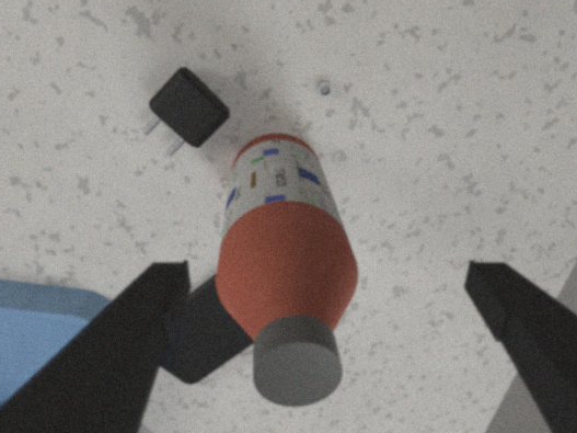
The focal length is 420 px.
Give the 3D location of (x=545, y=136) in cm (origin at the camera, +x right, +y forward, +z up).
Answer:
(17.8, 29.1, 5.5)

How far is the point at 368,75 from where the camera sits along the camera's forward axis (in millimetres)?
264

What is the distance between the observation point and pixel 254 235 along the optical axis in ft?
0.560

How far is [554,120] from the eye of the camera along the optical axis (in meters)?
0.286

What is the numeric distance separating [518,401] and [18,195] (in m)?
1.899

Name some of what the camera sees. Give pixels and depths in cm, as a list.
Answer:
- nut (325,94): 26.4 cm
- plug (187,110): 24.8 cm
- bottle (286,268): 16.0 cm

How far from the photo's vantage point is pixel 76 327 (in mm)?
338

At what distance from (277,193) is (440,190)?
161 mm

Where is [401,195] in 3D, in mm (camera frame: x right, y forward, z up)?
(82, 305, 15)

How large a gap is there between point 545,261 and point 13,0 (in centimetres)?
40.7

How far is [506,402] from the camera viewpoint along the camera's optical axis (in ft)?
5.440

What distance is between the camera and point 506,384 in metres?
0.408

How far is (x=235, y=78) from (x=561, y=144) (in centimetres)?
22.8

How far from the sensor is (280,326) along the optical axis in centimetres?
14.2

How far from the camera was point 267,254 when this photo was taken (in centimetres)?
16.4
